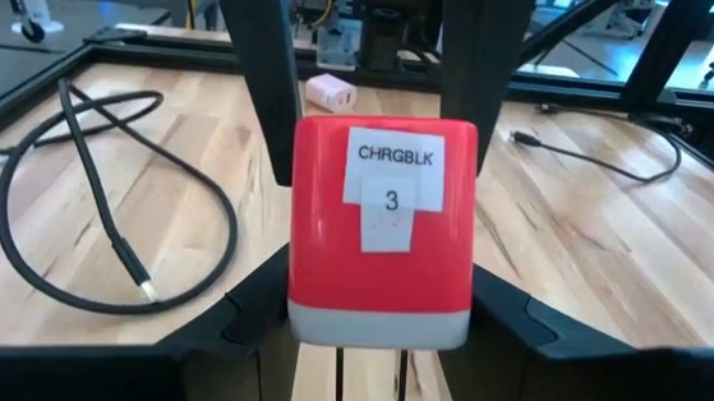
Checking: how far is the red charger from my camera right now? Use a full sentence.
The depth of the red charger is 6.5 cm.
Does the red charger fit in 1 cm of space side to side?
no
